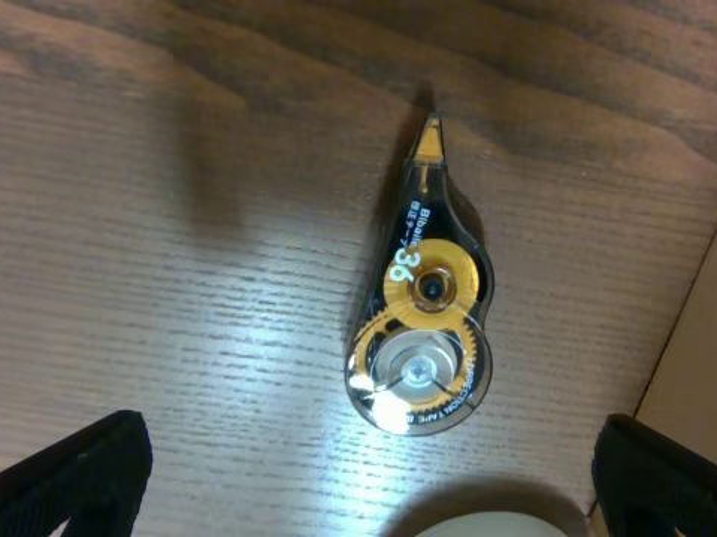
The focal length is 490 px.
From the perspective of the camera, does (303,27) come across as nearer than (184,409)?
Yes

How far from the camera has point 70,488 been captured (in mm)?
74

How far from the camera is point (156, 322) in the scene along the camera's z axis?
0.516 feet

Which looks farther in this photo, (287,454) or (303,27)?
(287,454)

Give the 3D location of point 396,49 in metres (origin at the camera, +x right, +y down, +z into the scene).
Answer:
(0.011, -0.062, 0.136)

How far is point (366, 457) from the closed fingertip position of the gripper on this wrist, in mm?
88

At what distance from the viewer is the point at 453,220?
0.139 metres

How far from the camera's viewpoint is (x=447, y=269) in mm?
142

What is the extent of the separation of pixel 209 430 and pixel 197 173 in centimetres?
8.9

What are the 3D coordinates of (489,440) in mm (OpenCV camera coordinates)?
(48, 63, 177)

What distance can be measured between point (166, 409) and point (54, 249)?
6.3cm

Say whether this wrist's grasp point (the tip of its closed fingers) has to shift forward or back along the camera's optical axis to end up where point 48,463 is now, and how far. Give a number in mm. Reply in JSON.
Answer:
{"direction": "back", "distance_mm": 23}

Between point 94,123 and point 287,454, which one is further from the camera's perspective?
point 287,454

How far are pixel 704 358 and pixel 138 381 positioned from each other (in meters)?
0.183

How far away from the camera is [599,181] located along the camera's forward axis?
14.9cm

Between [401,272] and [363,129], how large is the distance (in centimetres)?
4.3

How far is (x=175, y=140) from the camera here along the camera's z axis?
0.141 meters

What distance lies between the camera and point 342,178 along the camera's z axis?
146 millimetres

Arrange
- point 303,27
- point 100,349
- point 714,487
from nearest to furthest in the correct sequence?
point 714,487, point 303,27, point 100,349

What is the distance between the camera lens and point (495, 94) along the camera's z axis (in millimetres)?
141

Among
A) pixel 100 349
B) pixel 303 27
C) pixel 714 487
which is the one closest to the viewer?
pixel 714 487

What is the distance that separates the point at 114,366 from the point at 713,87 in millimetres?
208

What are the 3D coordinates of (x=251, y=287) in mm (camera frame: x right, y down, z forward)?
(-34, 6, 155)

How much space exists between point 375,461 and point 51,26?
0.554ft

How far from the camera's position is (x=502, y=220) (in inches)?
5.98

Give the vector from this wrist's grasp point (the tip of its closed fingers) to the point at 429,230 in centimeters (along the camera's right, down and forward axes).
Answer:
(1.9, -4.5, 4.3)

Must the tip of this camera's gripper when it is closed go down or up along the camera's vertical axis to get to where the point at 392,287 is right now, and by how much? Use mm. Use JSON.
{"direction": "up", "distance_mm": 28}
